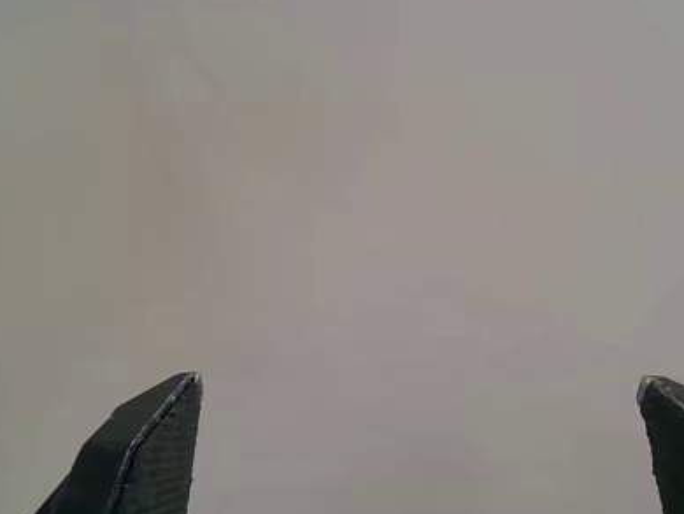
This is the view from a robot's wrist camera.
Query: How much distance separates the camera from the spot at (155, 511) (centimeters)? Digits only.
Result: 8
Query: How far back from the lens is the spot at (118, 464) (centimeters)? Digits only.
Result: 8
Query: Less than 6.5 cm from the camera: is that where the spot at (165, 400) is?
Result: No
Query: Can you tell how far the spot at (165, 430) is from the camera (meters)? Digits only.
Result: 0.09
